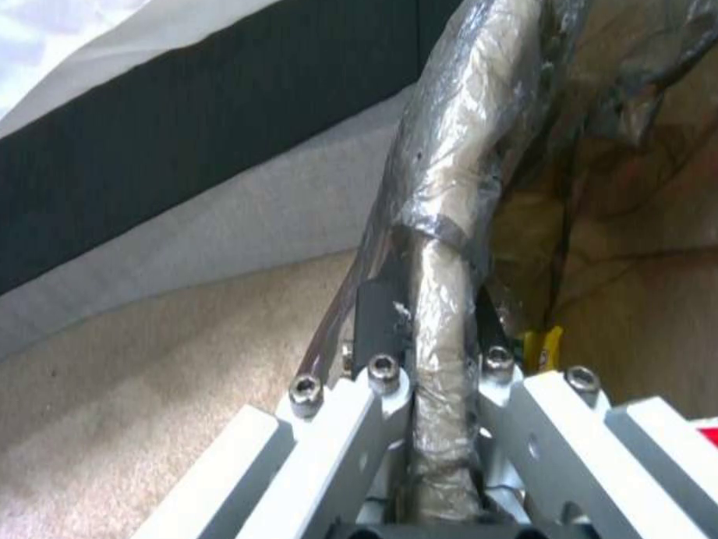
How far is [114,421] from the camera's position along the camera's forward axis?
50.8cm

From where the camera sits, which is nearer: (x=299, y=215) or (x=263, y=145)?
(x=263, y=145)

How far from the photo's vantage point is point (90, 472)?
0.482 m

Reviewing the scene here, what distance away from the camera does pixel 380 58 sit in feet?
1.389

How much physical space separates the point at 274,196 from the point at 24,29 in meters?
0.273

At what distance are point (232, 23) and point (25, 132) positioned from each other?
0.640ft

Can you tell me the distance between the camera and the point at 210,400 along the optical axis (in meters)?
0.497

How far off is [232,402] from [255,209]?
19.0cm

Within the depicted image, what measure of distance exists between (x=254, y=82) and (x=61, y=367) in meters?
0.454

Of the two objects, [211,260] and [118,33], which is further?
[211,260]

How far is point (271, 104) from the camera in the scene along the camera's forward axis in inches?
16.16

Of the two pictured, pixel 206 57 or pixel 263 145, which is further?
pixel 263 145

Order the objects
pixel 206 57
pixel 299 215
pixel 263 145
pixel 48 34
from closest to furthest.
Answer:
pixel 48 34 → pixel 206 57 → pixel 263 145 → pixel 299 215

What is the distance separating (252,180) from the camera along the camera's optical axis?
0.477 metres

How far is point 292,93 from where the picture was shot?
16.19 inches

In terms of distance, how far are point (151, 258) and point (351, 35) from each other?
1.215 feet

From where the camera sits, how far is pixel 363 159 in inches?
19.00

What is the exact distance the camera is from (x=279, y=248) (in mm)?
563

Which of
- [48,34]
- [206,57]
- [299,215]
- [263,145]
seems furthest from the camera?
[299,215]

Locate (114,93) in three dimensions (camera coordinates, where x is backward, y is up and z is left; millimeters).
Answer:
(-345, 120, 222)

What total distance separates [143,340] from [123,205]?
0.667ft

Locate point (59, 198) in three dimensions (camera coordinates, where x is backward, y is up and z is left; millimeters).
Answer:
(-384, 54, 302)

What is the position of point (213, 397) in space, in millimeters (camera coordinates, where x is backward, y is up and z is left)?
(-498, -125, 191)
